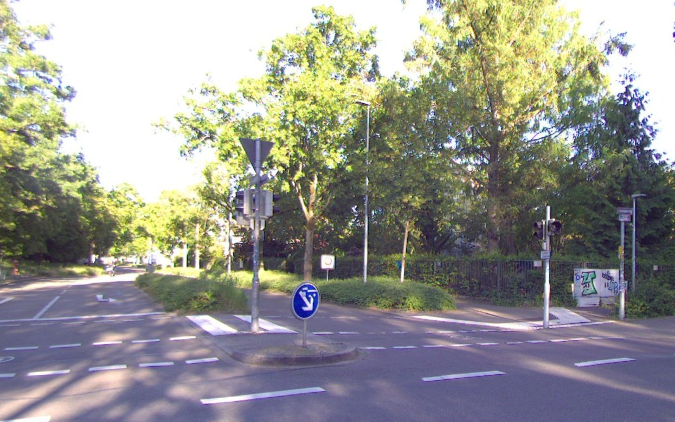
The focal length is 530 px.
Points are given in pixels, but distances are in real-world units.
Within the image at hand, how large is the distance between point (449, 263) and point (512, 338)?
13.6 metres

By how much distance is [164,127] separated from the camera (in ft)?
93.7

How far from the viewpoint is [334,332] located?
39.4 ft

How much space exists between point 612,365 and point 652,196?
20795mm

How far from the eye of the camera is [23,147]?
43417mm

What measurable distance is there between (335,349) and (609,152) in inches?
726

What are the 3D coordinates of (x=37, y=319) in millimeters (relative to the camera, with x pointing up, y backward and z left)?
(-2727, -14688, 7641)

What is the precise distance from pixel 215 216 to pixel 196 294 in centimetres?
5041

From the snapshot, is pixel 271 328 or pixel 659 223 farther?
pixel 659 223

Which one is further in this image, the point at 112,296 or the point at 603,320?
the point at 112,296

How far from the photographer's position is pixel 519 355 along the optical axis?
9109 millimetres

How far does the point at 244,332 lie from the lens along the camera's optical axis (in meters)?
11.6

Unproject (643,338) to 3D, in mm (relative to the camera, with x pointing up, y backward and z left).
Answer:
(-2839, -11477, -7133)

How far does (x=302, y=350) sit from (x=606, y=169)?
76.1ft

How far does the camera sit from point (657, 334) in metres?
13.0

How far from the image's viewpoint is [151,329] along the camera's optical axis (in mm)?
12574

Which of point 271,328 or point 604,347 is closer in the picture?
point 604,347

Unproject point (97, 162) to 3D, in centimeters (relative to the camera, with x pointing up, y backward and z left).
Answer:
(407, -5294, 2176)

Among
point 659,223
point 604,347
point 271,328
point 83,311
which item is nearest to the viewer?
point 604,347

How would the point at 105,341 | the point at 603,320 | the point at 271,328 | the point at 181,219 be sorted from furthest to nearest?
the point at 181,219 > the point at 603,320 > the point at 271,328 > the point at 105,341

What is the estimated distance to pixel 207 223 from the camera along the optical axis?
76513 mm

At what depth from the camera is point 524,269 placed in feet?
67.8

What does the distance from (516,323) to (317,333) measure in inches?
260
